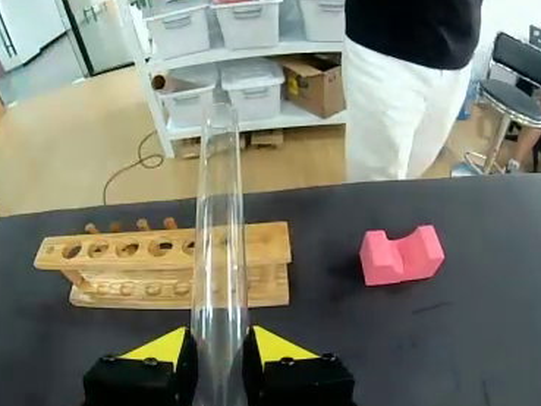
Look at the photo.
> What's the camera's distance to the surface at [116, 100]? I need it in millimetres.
2339 mm
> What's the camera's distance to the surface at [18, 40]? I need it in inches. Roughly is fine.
106 in
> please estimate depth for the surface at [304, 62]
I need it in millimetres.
1471 mm
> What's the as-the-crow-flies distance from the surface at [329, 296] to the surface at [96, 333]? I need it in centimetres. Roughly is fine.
24 cm
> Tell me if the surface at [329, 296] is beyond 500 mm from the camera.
no
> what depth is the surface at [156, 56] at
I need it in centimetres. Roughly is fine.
128 cm
